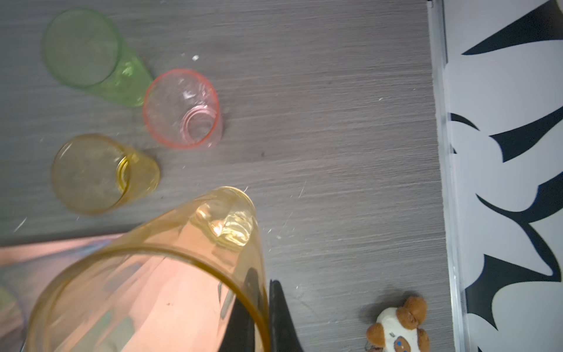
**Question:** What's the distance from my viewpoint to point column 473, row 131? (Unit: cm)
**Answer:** I'd say 34.1 cm.

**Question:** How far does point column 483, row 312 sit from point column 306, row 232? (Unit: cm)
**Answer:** I'd say 35.0 cm.

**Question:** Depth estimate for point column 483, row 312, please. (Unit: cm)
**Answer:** 34.9 cm.

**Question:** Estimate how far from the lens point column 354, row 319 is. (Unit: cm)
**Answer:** About 32.1 cm from the camera.

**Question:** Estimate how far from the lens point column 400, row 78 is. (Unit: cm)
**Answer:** The depth is 33.1 cm.

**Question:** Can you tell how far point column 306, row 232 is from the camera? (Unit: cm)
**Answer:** It's 32.0 cm away.

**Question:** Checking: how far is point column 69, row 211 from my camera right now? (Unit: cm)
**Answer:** Maybe 30.4 cm.

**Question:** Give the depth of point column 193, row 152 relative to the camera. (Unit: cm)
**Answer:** Depth: 31.3 cm.

